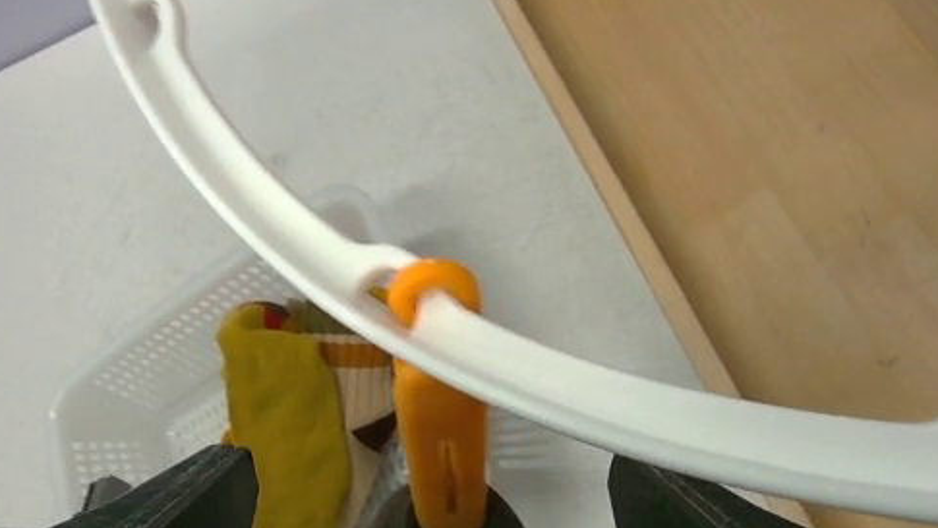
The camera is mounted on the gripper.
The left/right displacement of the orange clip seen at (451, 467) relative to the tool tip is 0.7 cm to the right.
